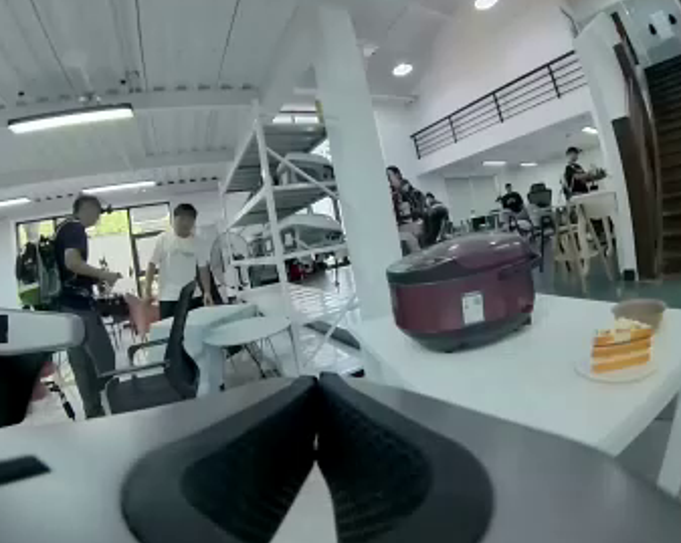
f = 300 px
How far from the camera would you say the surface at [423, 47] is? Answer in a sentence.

The distance between the lens and the surface at [423, 47] is 7.04 metres.

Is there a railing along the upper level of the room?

Yes, there is.

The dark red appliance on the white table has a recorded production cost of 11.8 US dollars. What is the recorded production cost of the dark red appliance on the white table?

Its recorded production cost is 11.8 US dollars.

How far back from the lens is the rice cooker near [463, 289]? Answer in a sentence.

The camera depth at the rice cooker near [463, 289] is 0.61 metres.

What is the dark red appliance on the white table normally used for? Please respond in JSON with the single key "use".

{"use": "cooking rice"}

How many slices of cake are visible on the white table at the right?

One slice

